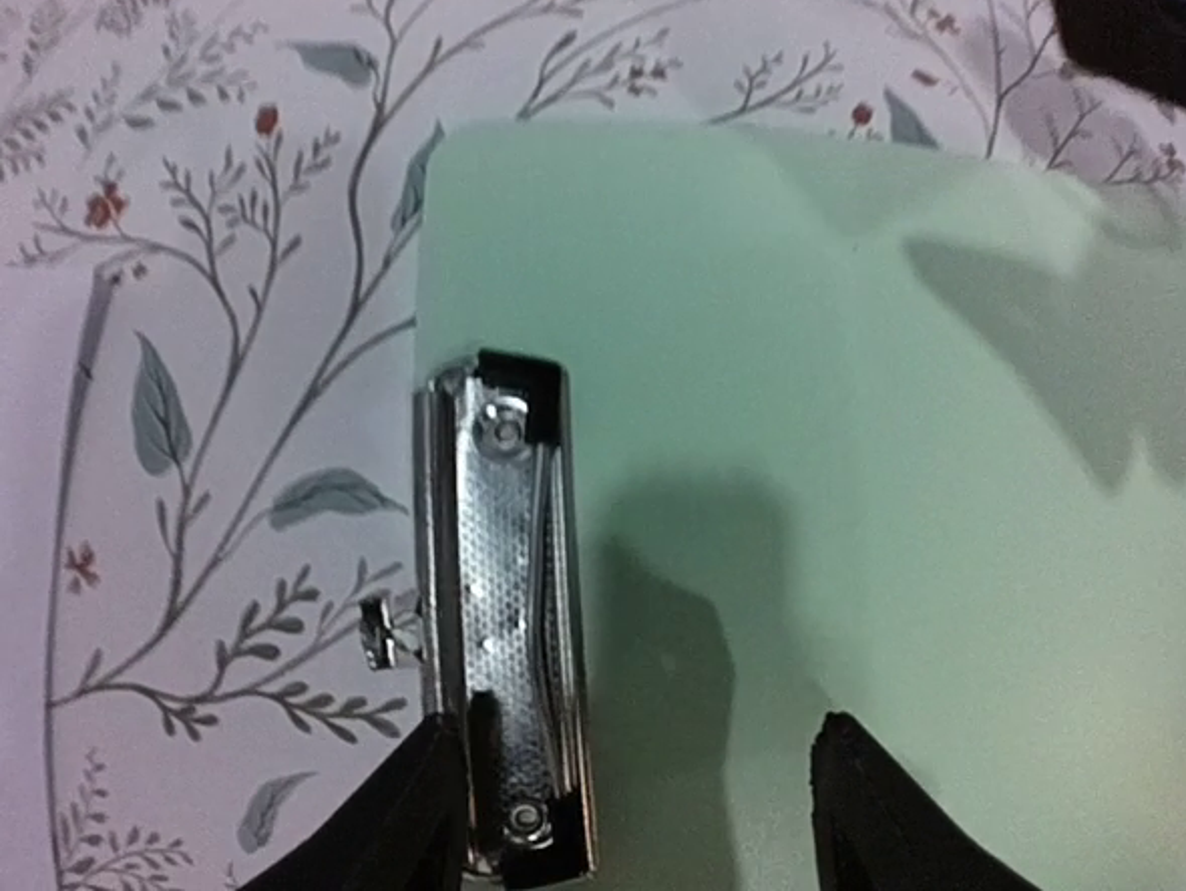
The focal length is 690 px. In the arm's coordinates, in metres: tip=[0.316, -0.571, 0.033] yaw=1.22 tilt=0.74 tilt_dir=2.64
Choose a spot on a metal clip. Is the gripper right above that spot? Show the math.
Metal clip: at (497, 620)
Going straight down, the gripper lands at: (620, 722)
Error right in the picture ~ -0.022 m
Error up in the picture ~ 0.020 m
Picture right, in the arm's axes = (cos(yaw), sin(yaw)) = (cos(1.22), sin(1.22)) = (0.344, 0.939)
Picture up, in the arm's axes = (-sin(yaw), cos(yaw)) = (-0.939, 0.344)
Move = error right * picture right + error up * picture up = -0.022 * (0.344, 0.939) + 0.020 * (-0.939, 0.344) = (-0.026, -0.014) m
Target = tip + move = (0.316, -0.571) + (-0.026, -0.014) = (0.290, -0.585) m
Length of the move = sqrt((-0.026)**2 + (-0.014)**2) = 0.030 m
Lined up (within 0.02 m)? 0.030 >= 0.02, so no
